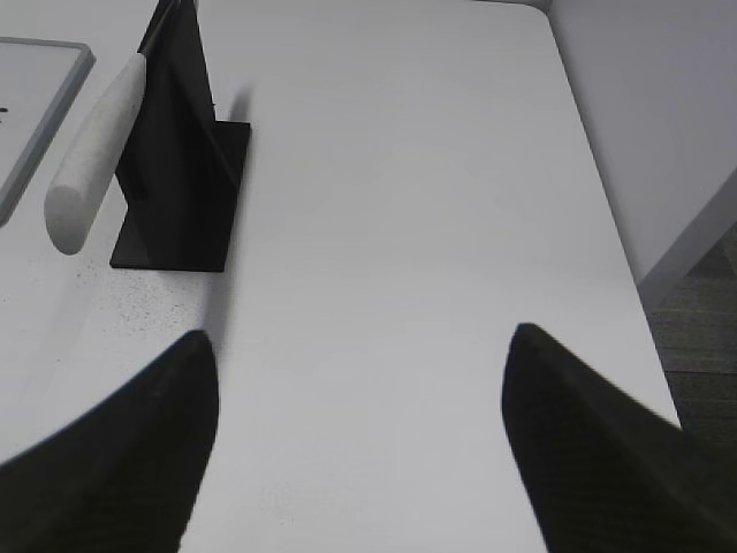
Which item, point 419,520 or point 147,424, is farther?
point 419,520

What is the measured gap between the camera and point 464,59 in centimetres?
56.7

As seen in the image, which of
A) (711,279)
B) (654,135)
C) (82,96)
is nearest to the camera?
(654,135)

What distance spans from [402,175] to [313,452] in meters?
0.235

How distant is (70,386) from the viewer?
13.57 inches

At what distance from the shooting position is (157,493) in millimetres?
84

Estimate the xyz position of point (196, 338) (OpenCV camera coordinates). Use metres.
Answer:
(-0.033, 0.016, 0.107)

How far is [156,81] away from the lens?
0.335m

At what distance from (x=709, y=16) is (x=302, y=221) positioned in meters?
0.303

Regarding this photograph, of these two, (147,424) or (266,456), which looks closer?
(147,424)

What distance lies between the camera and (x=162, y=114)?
34.6 cm

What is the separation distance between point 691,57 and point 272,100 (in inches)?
13.01

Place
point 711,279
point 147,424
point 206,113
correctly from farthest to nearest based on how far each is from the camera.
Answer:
point 711,279 → point 206,113 → point 147,424

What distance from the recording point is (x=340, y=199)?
0.449 m

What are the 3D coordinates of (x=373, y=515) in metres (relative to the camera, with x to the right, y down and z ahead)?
(0.002, 0.144, 0.314)

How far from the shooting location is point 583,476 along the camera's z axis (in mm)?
85

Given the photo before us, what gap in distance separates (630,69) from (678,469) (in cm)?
45.4

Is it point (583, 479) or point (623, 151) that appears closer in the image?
point (583, 479)

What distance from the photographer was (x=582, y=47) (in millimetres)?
551

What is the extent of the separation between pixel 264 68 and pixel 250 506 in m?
0.390

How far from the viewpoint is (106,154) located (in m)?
0.269

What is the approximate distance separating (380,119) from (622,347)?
27.4 cm

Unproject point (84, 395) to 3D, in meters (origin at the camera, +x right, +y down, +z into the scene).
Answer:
(-0.172, 0.084, 0.342)
